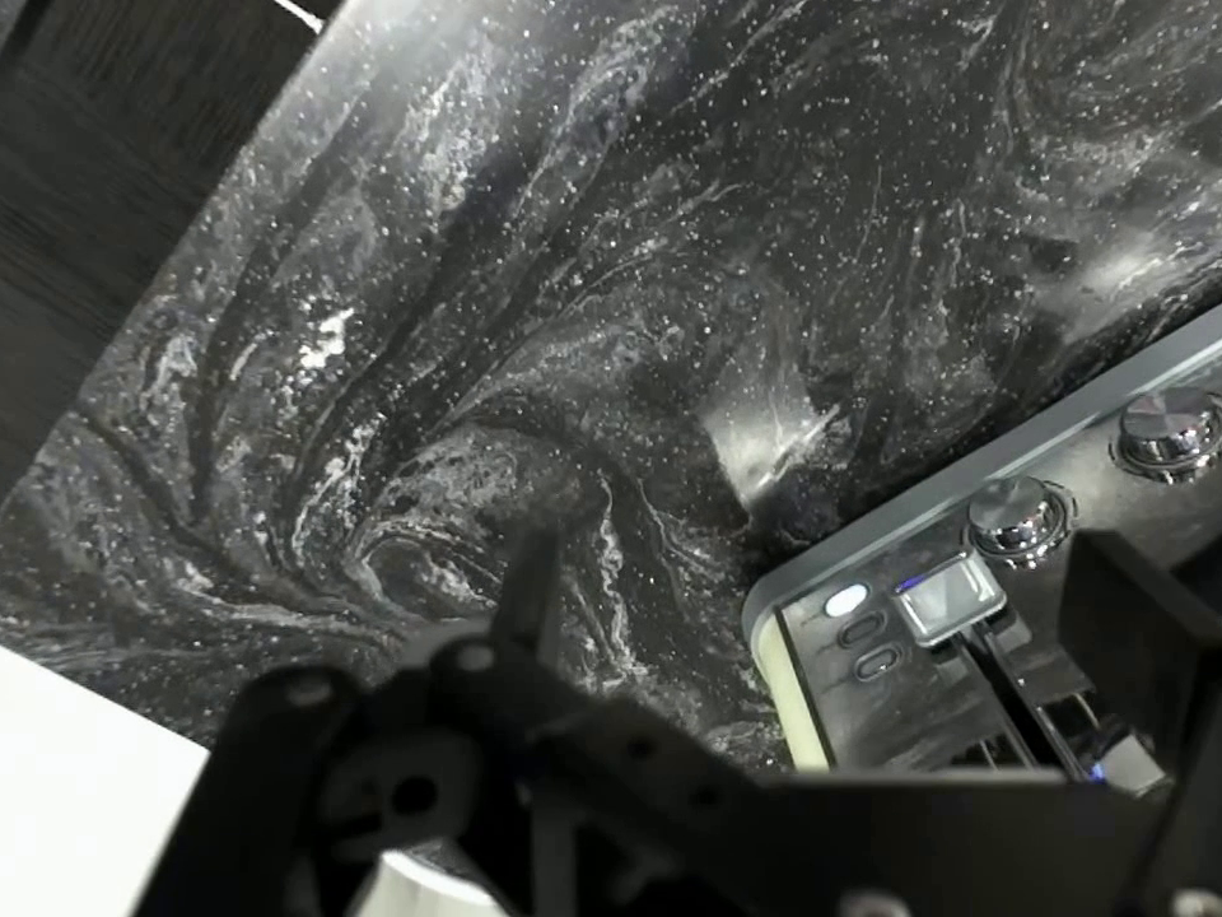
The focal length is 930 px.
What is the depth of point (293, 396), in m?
0.34
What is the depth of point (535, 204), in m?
0.31
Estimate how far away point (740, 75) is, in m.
0.30
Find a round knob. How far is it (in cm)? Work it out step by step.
Position in the image: (1016, 515)
Opposite edges: (1012, 477), (1026, 555)
Size in the image = √((1026 - 1012)² + (555 - 477)²) = 79 px
True size ≈ 2.7 cm
Distance from the camera = focal length × true size / size in the image = 930 × 2.7 / 79 = 31.8 cm
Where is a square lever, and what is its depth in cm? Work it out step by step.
Position in the image: (947, 600)
Opposite edges: (906, 623), (993, 575)
Size in the image = √((993 - 906)² + (623 - 575)²) = 99 px
True size ≈ 3.1 cm
Distance from the camera = focal length × true size / size in the image = 930 × 3.1 / 99 = 29.1 cm
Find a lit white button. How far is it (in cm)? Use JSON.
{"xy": [847, 600], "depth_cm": 34.8}
